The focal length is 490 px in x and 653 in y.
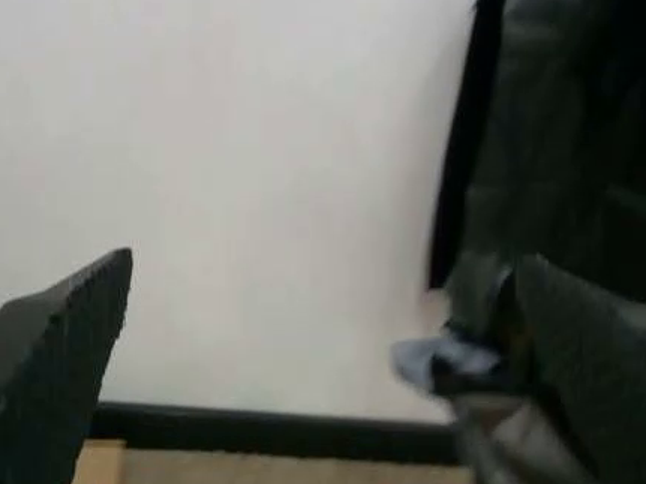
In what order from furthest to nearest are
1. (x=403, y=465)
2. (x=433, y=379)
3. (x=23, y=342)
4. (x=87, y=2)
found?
(x=403, y=465), (x=87, y=2), (x=433, y=379), (x=23, y=342)

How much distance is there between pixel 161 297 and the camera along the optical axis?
550mm

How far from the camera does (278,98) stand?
0.509 meters

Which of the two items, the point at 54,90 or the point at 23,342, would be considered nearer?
the point at 23,342

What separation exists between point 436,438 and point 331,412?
15.1 cm

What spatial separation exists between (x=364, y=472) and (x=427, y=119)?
1.145 feet

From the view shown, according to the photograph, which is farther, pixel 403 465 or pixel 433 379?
pixel 403 465

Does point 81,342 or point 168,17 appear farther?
point 168,17

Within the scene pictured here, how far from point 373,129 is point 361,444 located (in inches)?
12.42

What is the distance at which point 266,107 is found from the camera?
509 mm

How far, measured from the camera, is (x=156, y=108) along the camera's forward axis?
0.489m

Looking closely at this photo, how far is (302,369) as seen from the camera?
613 millimetres

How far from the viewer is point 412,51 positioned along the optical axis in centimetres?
52.1

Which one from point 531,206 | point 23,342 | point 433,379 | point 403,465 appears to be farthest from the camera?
point 403,465

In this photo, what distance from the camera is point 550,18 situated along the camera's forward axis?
1.619 feet

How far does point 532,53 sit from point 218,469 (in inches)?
19.63

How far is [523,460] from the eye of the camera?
315mm

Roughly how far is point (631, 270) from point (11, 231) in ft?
2.309

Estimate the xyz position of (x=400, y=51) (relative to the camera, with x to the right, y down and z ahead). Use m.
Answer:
(0.079, -0.147, 0.518)

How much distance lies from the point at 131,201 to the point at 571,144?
47.9 centimetres

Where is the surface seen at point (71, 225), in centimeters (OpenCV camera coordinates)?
(-27.4, -1.4, 50.7)

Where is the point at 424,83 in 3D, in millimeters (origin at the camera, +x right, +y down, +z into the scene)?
(106, -126, 533)

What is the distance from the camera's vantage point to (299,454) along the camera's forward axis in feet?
2.094
